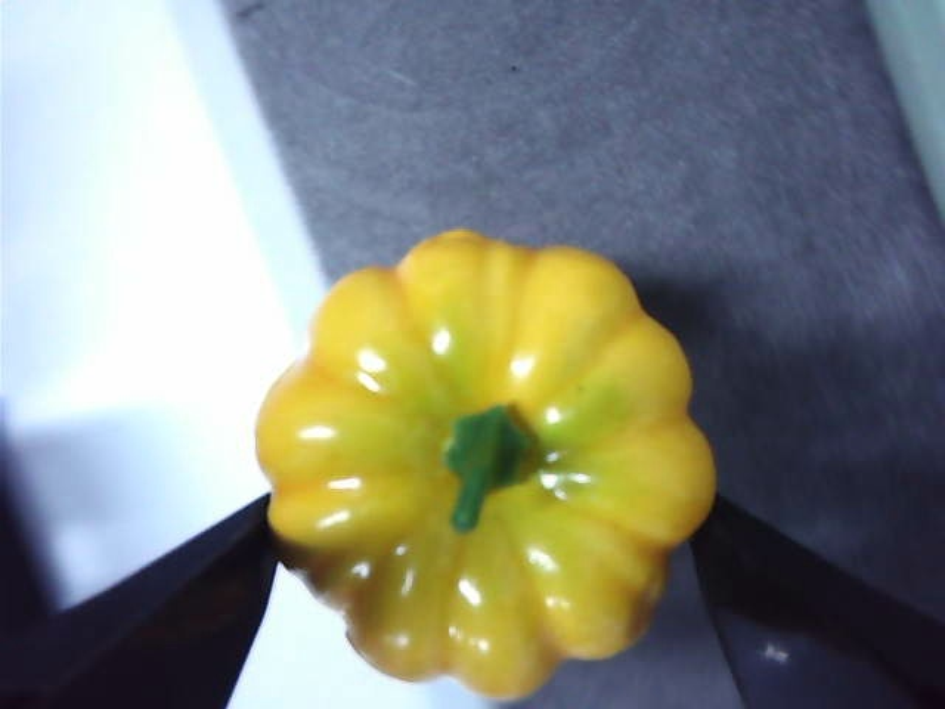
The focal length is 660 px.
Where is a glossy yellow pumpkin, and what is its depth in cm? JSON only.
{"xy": [485, 461], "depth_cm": 8.9}
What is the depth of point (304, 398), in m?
0.099
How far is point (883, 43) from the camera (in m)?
0.134
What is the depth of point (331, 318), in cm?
10.4
